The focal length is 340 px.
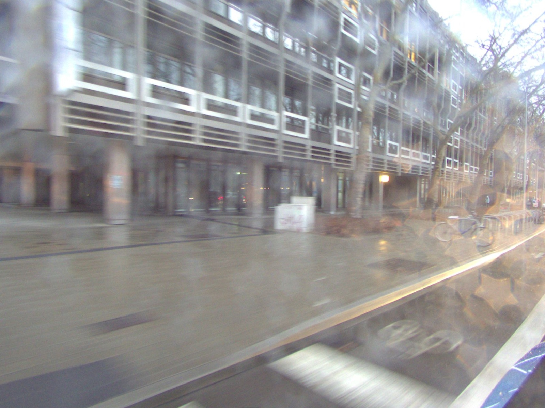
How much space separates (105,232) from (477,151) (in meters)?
49.2

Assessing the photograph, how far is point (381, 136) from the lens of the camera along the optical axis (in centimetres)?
2871

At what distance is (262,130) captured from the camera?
15985mm

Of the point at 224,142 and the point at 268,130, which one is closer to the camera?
the point at 224,142

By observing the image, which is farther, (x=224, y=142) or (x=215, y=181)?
(x=215, y=181)

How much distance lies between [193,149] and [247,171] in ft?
12.3

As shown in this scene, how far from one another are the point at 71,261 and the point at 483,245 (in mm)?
11583

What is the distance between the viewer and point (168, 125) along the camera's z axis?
1341cm

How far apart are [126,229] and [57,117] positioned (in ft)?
13.0

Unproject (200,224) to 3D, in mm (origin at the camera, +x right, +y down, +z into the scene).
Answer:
(-2874, 801, 13250)

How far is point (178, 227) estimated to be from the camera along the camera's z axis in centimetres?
1230

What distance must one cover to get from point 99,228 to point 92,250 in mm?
4121

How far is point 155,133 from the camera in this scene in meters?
13.1

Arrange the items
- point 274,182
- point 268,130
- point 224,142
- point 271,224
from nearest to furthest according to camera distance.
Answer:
1. point 271,224
2. point 224,142
3. point 268,130
4. point 274,182

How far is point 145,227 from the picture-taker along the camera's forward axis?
1201 centimetres

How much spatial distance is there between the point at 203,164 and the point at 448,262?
16.8m

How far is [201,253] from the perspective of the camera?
764 centimetres

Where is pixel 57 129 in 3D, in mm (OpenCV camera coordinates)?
(-6249, -2093, 9455)

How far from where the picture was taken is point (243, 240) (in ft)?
32.1

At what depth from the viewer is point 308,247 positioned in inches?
357

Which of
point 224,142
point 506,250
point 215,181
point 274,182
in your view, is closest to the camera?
point 506,250

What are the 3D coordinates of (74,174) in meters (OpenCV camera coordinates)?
(-16.38, -2.33, 27.05)

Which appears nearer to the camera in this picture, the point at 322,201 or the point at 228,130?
the point at 228,130
